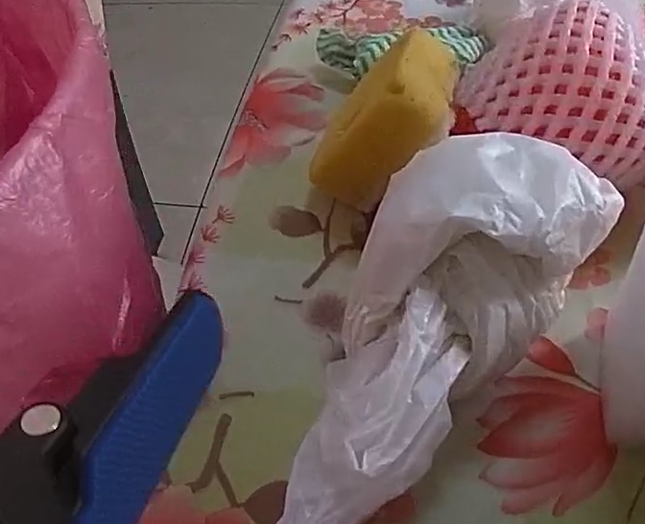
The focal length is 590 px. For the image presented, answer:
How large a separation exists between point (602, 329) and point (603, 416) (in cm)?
3.6

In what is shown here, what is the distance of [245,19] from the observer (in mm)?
1505

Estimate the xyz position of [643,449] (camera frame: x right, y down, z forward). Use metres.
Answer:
(0.100, 0.067, 0.168)

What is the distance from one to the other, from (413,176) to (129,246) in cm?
11.6

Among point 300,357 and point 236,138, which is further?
point 236,138

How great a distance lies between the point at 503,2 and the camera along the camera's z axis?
10.43 inches

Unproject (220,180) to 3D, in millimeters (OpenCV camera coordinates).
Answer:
(-45, -34, 256)

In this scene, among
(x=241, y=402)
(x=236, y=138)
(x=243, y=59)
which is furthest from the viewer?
(x=243, y=59)

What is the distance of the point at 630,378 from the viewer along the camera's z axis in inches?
5.67

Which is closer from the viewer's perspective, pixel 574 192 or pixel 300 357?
pixel 574 192

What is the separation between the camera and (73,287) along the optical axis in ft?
0.583

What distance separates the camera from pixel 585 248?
0.521 feet

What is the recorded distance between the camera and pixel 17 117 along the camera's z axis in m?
0.311

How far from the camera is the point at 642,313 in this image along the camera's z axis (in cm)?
13.8

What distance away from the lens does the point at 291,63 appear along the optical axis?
0.308 meters

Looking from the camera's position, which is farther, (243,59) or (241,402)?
(243,59)

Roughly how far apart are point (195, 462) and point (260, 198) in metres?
0.115

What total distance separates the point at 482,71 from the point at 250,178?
10.9 cm

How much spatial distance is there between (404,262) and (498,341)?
0.036 metres

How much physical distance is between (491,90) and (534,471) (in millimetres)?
139

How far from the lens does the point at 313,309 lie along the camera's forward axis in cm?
21.5

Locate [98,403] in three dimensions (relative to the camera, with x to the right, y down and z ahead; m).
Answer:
(-0.035, 0.023, 0.087)

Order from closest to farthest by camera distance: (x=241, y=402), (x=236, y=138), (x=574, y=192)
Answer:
(x=574, y=192), (x=241, y=402), (x=236, y=138)
